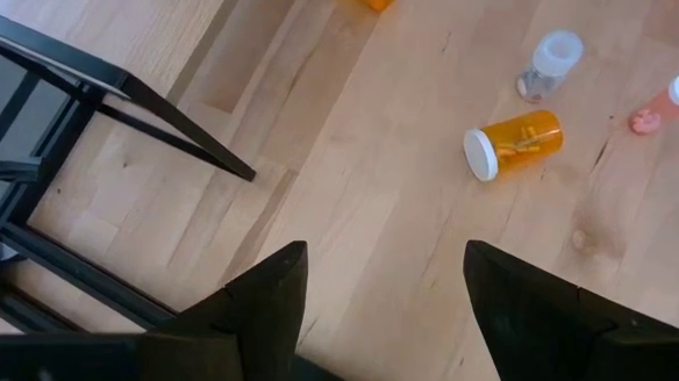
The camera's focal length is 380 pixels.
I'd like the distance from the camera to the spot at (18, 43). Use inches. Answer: about 8.1 in
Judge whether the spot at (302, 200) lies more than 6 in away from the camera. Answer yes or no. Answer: yes
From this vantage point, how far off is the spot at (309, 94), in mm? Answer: about 374 mm
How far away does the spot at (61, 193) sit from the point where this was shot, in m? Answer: about 0.386 m
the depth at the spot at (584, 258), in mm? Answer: about 303 mm
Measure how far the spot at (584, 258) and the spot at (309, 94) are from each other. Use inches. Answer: about 11.2 in
